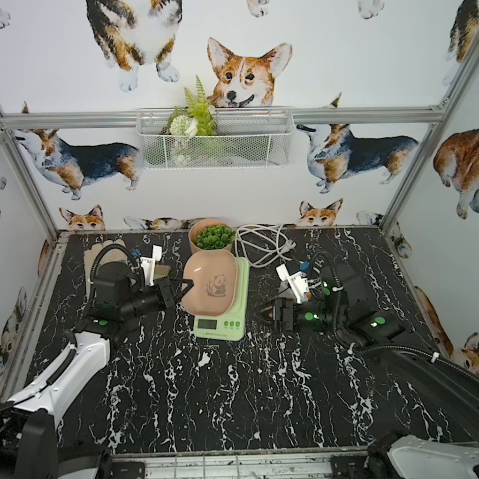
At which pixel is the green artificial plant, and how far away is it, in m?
(212, 238), 1.027 m
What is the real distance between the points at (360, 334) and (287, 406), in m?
0.37
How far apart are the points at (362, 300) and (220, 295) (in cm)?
28.6
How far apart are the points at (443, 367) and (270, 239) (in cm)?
75.4
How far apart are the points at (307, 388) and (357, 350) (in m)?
0.36
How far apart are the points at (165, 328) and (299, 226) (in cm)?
62.0
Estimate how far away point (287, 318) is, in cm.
67.1
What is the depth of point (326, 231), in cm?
124.9
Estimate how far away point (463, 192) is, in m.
0.93
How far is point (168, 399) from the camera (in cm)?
86.9
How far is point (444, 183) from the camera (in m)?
0.99
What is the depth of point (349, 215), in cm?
125.8
